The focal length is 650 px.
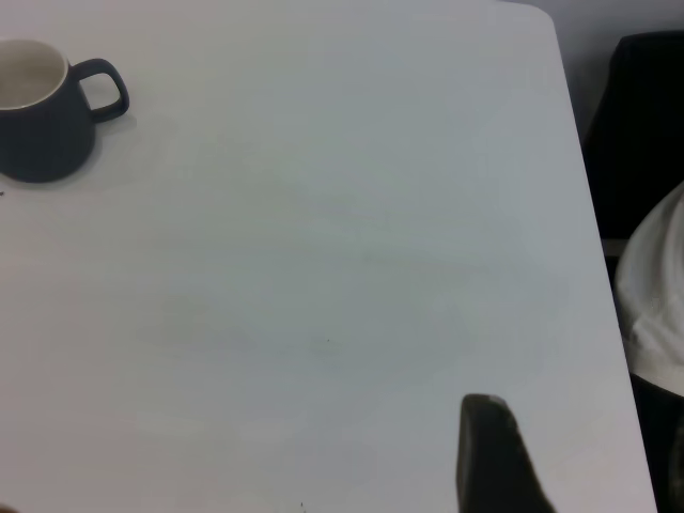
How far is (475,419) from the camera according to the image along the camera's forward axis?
0.114 metres

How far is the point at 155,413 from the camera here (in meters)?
0.463

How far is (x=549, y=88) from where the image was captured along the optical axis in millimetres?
669

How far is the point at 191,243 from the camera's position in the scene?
53.7 centimetres

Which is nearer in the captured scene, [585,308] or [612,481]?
[612,481]

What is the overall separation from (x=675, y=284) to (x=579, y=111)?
0.919 ft

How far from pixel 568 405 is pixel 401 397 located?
126 mm

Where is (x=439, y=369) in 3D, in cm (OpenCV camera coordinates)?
(7.9, 8.2, 49.9)

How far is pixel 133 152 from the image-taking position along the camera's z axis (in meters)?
0.580

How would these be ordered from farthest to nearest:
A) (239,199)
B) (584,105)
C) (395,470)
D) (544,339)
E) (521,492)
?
(584,105) > (239,199) > (544,339) > (395,470) > (521,492)

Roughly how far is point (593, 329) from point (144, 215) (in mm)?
380

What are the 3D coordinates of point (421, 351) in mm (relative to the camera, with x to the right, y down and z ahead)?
(66, 69, 505)

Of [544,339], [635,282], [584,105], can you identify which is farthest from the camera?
[584,105]

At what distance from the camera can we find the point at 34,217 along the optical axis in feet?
1.762

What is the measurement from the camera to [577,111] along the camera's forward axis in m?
0.864

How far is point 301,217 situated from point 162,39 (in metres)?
0.253

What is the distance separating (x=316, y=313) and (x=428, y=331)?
3.51 inches

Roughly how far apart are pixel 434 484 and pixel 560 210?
277 millimetres

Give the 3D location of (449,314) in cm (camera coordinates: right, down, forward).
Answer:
(9.1, 4.3, 52.4)

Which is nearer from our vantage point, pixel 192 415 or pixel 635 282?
pixel 192 415

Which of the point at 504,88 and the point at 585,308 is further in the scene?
the point at 504,88

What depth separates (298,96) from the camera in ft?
2.075

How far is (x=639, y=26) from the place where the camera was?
753 millimetres
